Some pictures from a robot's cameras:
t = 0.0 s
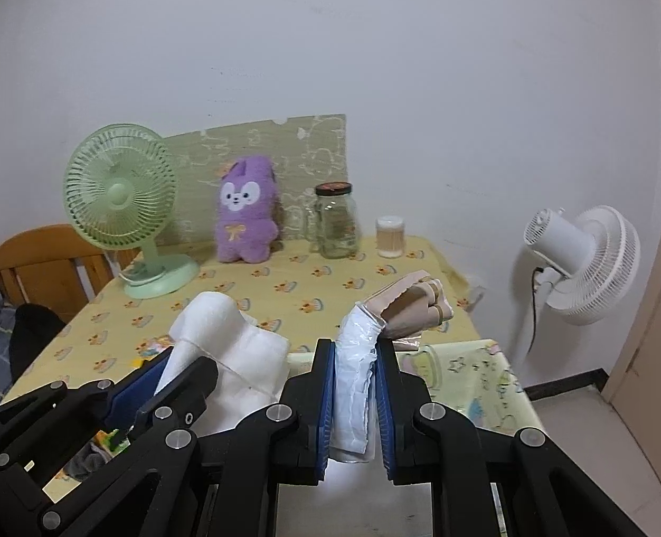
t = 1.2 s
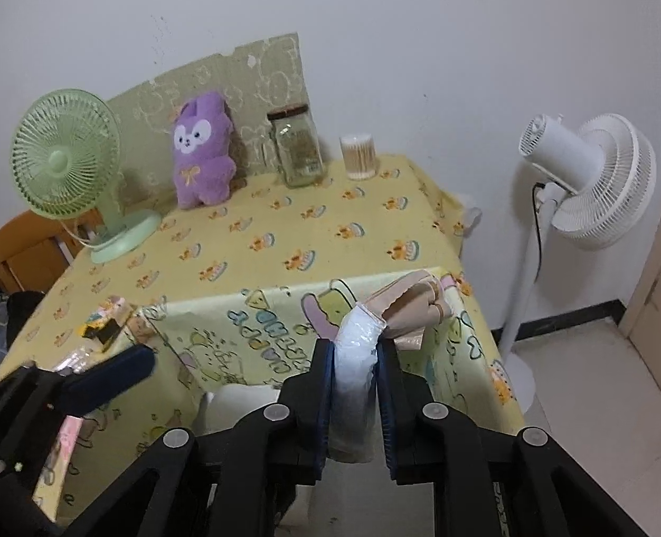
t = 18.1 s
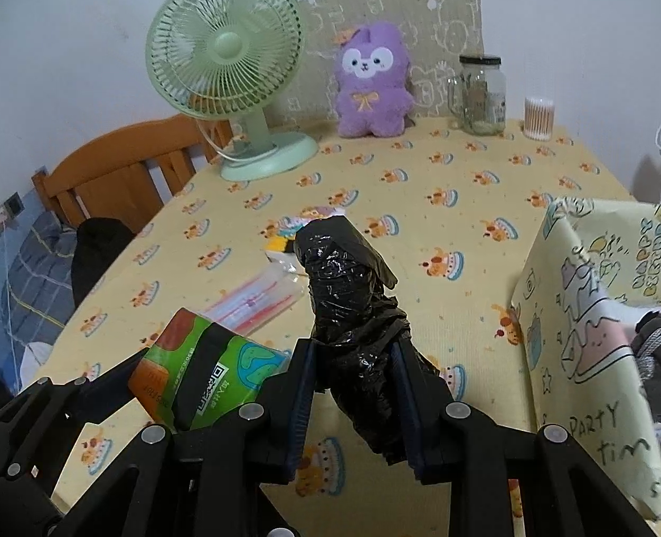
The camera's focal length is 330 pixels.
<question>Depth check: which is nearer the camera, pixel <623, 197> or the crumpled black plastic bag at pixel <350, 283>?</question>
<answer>The crumpled black plastic bag at pixel <350, 283></answer>
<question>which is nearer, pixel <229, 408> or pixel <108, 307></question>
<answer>Pixel <229, 408></answer>
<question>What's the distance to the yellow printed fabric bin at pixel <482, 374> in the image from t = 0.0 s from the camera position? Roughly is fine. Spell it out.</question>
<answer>Twenty-three centimetres</answer>
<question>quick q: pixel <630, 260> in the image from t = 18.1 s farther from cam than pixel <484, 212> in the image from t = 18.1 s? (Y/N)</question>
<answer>N</answer>
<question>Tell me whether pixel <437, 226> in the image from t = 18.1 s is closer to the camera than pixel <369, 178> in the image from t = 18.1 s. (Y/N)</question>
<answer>Y</answer>
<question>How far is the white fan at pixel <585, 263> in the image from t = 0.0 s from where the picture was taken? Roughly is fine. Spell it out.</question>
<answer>Fifty-three centimetres</answer>
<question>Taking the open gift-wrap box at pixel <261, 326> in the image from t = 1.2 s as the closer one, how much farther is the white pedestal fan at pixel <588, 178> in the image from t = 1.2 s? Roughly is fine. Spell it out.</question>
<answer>Twenty-five centimetres</answer>
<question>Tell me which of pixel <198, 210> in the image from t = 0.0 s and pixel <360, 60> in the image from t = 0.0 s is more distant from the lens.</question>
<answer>Pixel <198, 210> in the image from t = 0.0 s</answer>
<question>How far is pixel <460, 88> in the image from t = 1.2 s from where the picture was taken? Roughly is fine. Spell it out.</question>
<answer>Fifty-four centimetres</answer>
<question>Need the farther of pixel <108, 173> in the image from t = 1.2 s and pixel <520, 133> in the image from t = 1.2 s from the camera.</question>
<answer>Pixel <520, 133> in the image from t = 1.2 s</answer>
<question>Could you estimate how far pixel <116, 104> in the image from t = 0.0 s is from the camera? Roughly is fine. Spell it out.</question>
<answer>Sixty centimetres</answer>
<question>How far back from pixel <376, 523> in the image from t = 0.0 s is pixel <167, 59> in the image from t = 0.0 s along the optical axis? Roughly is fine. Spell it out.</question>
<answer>Thirty-eight centimetres</answer>
